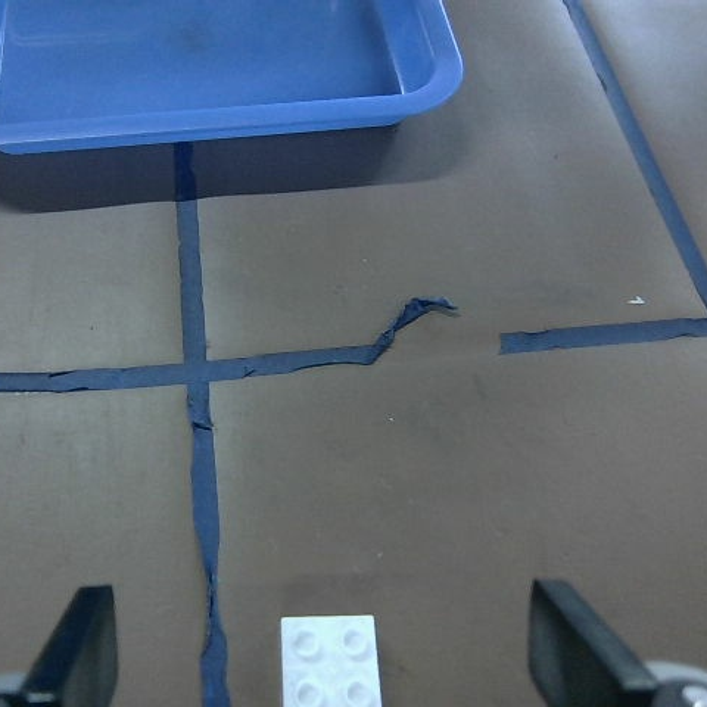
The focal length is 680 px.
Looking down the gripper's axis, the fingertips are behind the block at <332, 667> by 5.7cm.
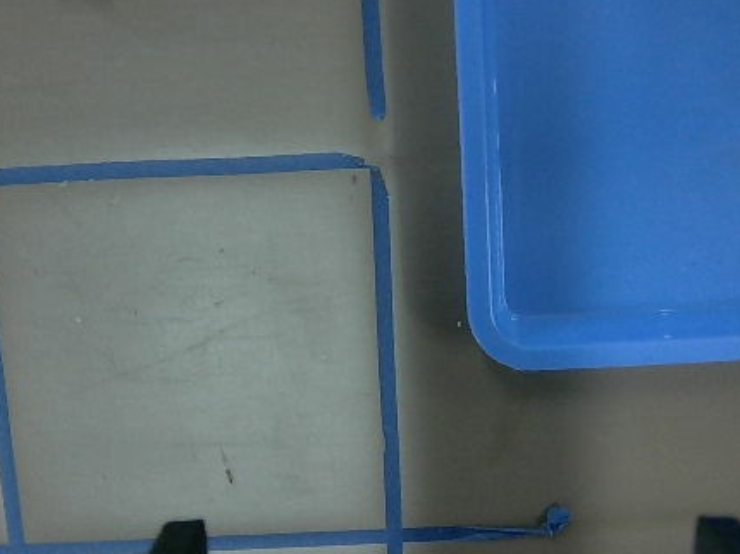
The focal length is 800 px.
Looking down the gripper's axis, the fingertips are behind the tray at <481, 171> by 28.8cm.
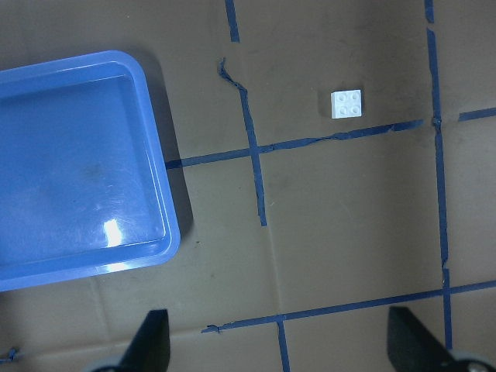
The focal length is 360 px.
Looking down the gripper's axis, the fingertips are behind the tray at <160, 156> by 28.0cm.
